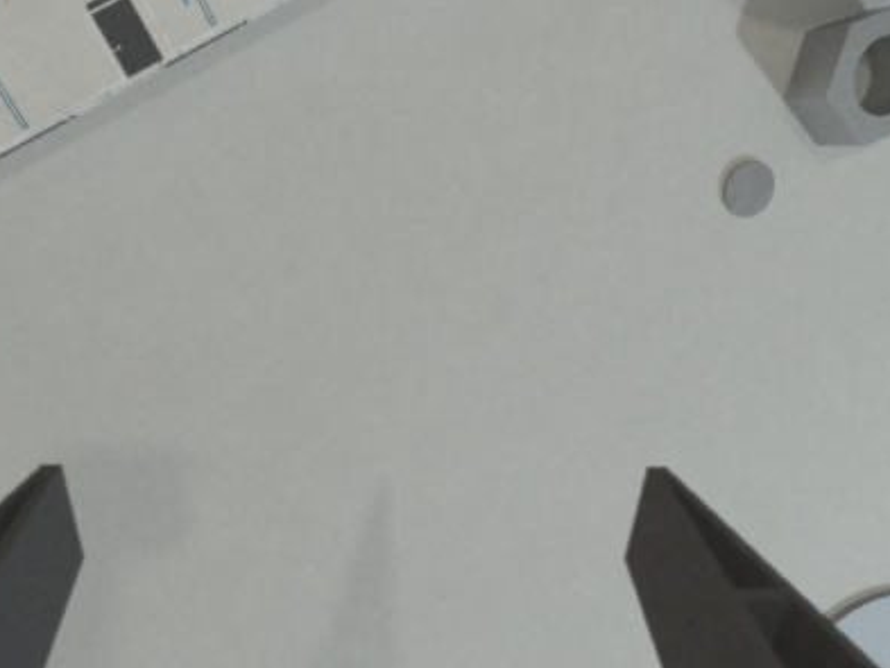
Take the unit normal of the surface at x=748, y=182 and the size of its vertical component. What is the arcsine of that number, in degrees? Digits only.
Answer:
90
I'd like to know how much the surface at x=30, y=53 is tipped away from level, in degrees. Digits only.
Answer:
0
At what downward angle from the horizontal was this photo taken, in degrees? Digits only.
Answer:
69
